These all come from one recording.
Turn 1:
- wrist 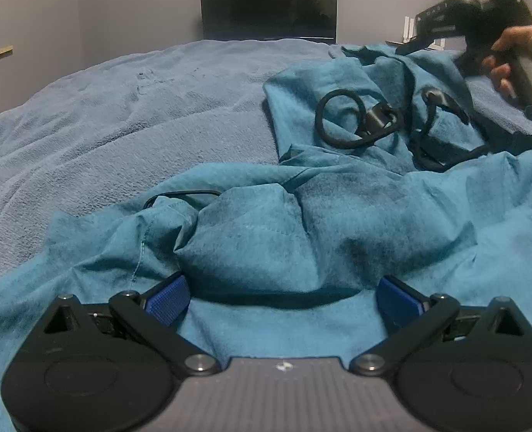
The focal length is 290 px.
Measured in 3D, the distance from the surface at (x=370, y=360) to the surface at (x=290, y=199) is 11.2 cm.
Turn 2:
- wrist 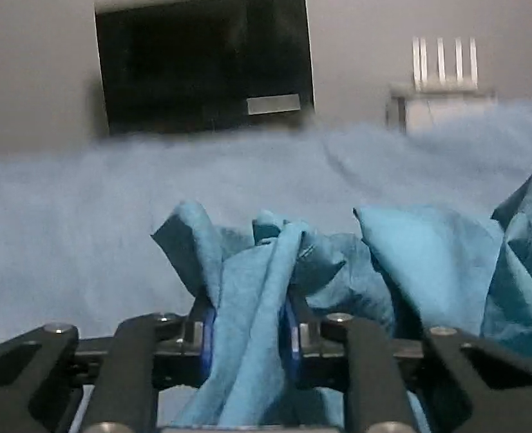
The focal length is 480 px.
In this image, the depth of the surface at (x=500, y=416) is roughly 6.4 cm.
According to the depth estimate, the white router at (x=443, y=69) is 212.3 cm from the camera.
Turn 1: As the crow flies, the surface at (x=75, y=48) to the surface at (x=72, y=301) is 265.4 cm.
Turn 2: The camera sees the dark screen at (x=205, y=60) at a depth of 202.8 cm.
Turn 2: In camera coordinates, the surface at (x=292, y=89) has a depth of 207.5 cm.
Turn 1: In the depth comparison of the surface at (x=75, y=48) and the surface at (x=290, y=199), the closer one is the surface at (x=290, y=199).
